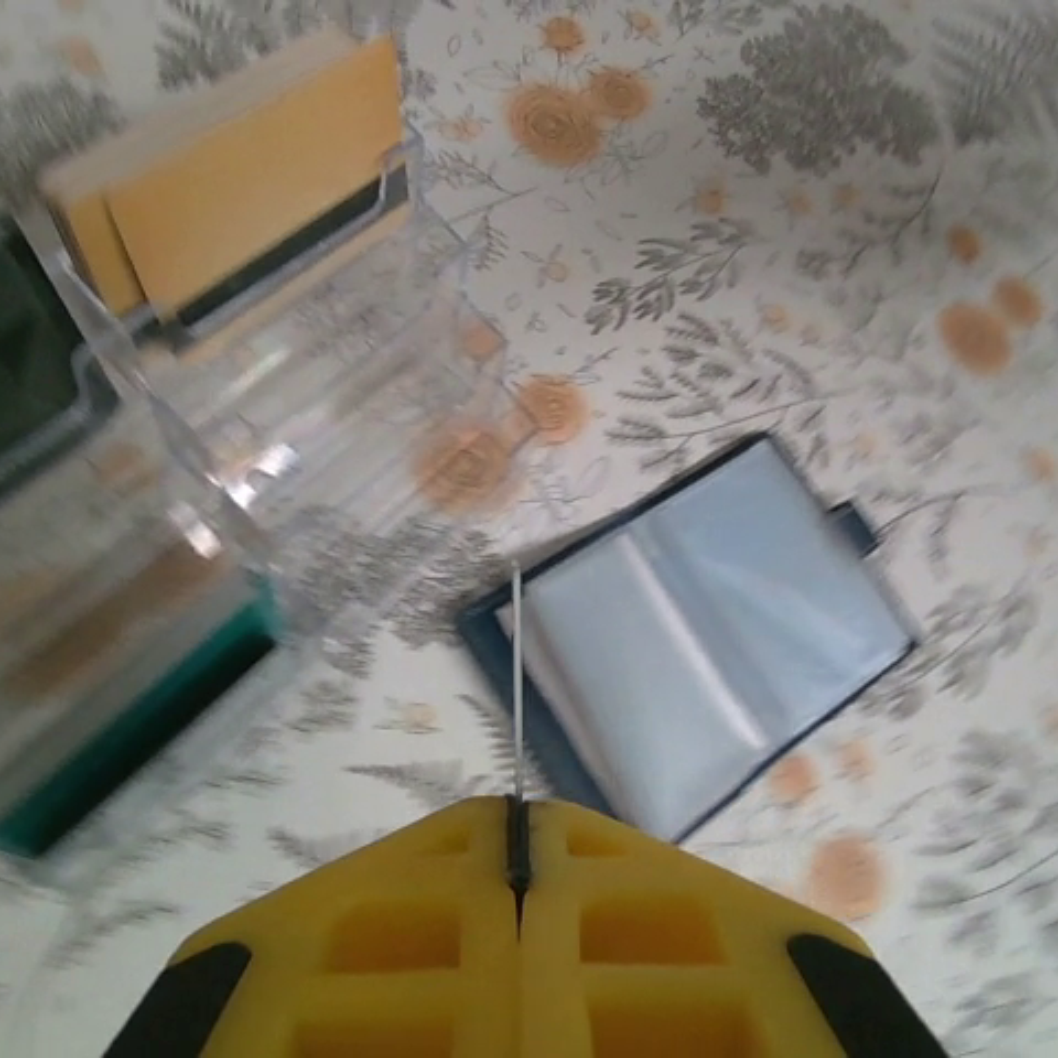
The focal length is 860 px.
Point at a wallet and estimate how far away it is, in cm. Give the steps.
Location: (721, 616)
Edge pixels: (602, 524), (786, 750)
Span in the image = √((786 − 602)² + (750 − 524)²) = 291 px
Real span ≈ 10.2 cm
Depth = focal length × real span ÷ span in the image = 860 × 10.2 ÷ 291 = 30.1 cm
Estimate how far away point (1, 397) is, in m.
0.189
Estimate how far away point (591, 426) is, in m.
0.333
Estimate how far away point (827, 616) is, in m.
0.318
